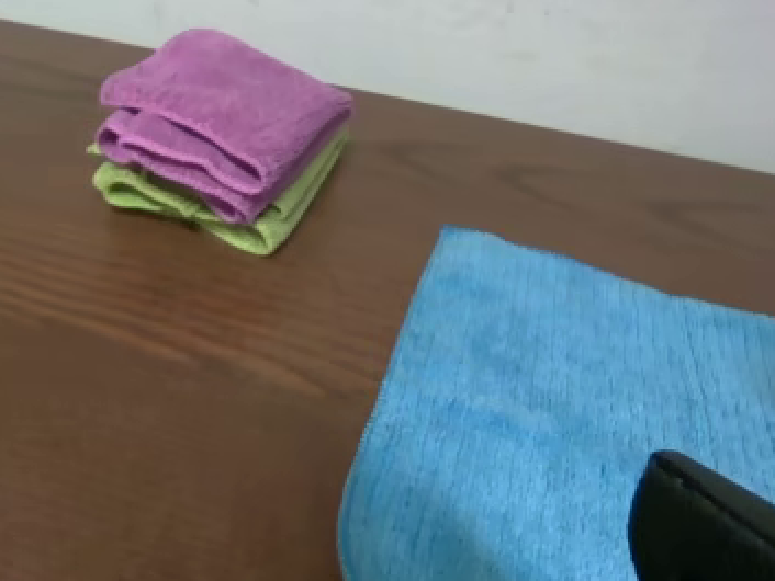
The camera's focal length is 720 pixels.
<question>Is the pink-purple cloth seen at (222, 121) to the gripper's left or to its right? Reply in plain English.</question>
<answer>To center on the pink-purple cloth seen at (222, 121), the arm must translate left.</answer>
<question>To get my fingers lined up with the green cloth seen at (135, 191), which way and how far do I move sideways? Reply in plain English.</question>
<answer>The TCP must translate sideways to align with the green cloth seen at (135, 191), by 96 millimetres left.</answer>
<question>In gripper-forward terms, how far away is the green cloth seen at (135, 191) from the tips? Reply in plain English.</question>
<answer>In the pointing direction, the distance still to close between the jaws and the green cloth seen at (135, 191) is 313 millimetres.</answer>
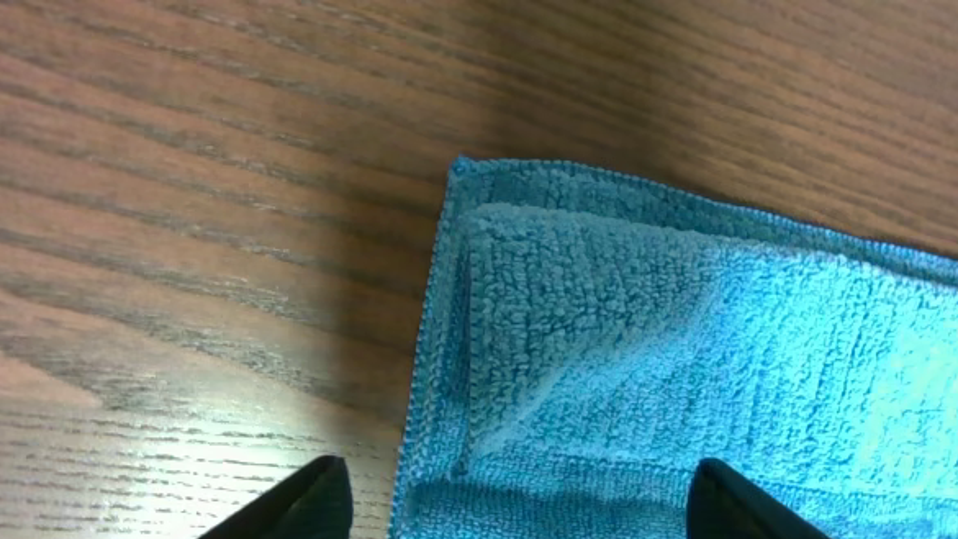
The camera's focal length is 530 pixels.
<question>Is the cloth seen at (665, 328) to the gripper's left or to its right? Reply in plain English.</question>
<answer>To center on the cloth, the arm must translate right.</answer>
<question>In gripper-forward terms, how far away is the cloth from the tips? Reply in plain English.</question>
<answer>In the pointing direction, the distance still to close between the jaws and the cloth is 42 millimetres.</answer>
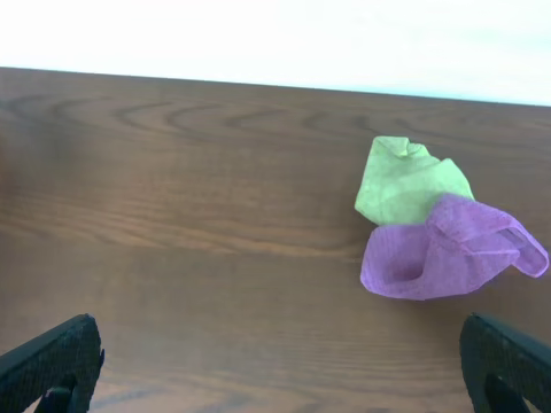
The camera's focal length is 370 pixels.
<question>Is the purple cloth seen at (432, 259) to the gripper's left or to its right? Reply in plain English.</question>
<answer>To center on the purple cloth seen at (432, 259), the arm must translate right.</answer>
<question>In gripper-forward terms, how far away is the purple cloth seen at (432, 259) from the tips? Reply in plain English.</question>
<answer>In the pointing direction, the distance still to close between the jaws and the purple cloth seen at (432, 259) is 335 millimetres.</answer>
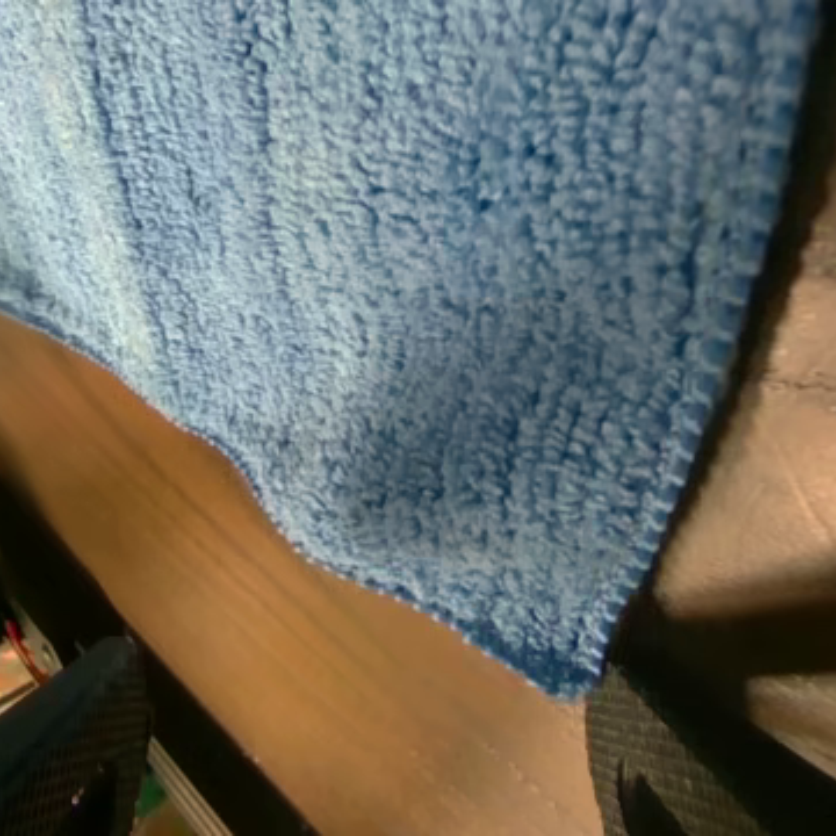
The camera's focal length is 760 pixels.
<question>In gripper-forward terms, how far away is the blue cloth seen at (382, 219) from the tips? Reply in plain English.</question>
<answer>In the pointing direction, the distance still to close between the jaws and the blue cloth is 14 millimetres.</answer>
